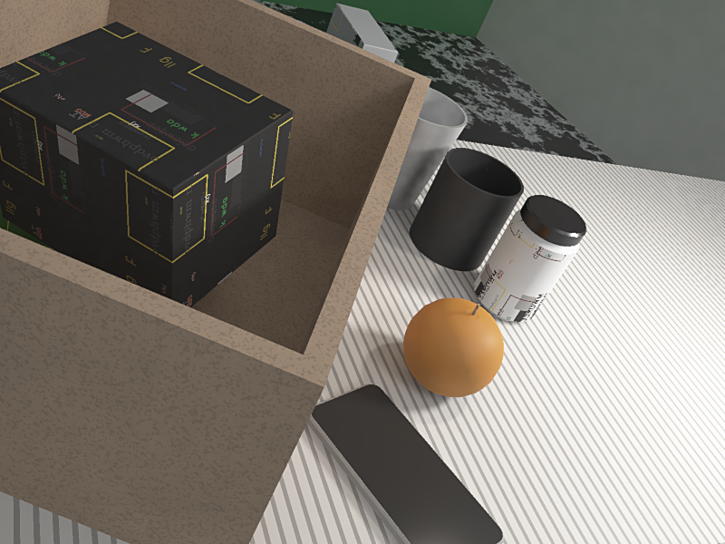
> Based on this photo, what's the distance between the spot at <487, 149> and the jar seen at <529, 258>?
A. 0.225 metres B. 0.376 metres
B. 0.376 metres
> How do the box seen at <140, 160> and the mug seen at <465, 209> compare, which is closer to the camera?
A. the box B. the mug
A. the box
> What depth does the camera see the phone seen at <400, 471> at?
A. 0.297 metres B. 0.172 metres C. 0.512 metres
C. 0.512 metres
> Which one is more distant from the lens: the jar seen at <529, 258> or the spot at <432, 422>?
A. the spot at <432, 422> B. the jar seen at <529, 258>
B. the jar seen at <529, 258>
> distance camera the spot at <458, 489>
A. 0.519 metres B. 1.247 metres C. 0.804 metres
A. 0.519 metres
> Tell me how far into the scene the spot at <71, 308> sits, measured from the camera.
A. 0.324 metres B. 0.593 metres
A. 0.324 metres
